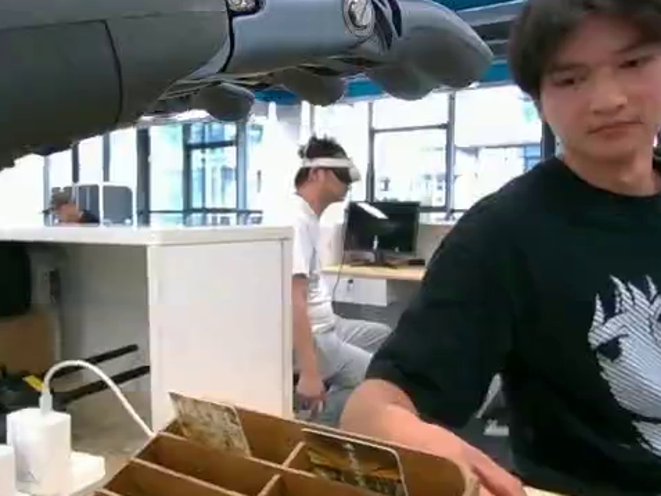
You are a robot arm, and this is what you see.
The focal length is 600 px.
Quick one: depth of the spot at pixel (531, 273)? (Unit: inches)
~29.0 inches.

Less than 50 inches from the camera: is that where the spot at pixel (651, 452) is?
Yes.

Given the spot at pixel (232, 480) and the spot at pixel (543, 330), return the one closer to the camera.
The spot at pixel (232, 480).

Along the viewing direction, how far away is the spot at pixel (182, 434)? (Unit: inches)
~14.5 inches.

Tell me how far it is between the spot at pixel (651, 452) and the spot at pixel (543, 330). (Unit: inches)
~7.6 inches.

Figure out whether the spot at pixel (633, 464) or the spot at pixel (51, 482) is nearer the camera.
The spot at pixel (51, 482).

